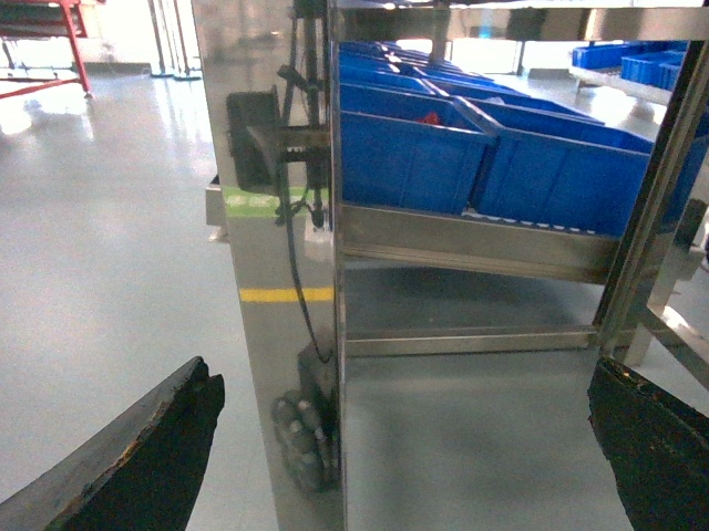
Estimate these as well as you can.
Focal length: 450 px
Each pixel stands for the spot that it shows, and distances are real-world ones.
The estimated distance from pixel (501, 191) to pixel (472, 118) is 17 centimeters.
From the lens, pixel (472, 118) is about 91 centimeters away.
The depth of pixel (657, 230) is 76 centimeters.
